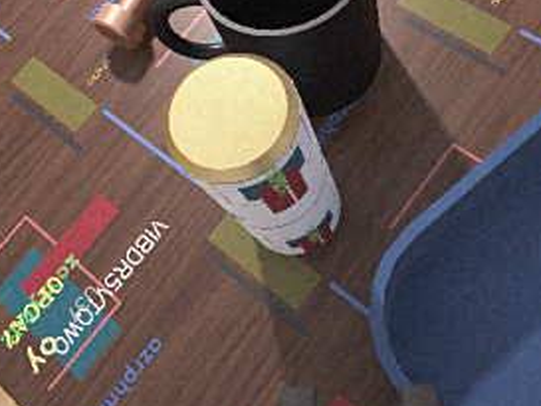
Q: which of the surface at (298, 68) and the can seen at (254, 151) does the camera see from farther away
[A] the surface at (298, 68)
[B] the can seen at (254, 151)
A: A
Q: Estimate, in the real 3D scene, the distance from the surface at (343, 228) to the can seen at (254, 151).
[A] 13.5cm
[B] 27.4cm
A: A
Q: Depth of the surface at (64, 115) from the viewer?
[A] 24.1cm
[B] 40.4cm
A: B
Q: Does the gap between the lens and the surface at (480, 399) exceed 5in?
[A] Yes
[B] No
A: A
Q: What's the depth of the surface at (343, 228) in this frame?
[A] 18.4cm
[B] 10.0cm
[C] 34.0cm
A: C
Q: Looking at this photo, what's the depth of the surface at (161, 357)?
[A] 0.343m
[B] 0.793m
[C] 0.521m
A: A
